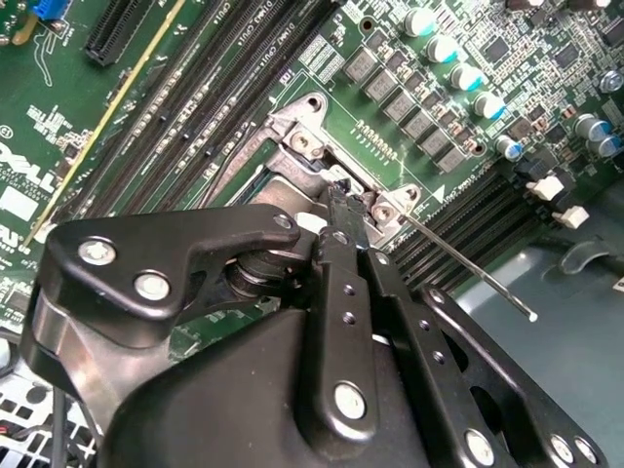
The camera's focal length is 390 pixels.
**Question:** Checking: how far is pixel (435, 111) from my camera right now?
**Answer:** 14.8 cm.

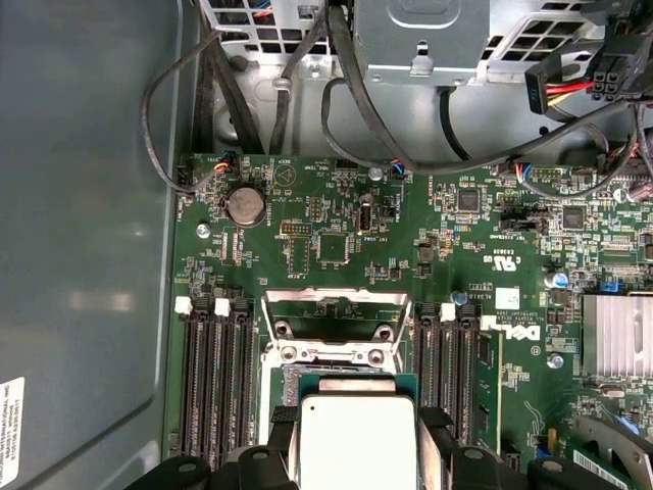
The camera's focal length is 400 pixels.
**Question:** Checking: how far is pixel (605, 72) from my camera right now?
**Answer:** 13.9 cm.

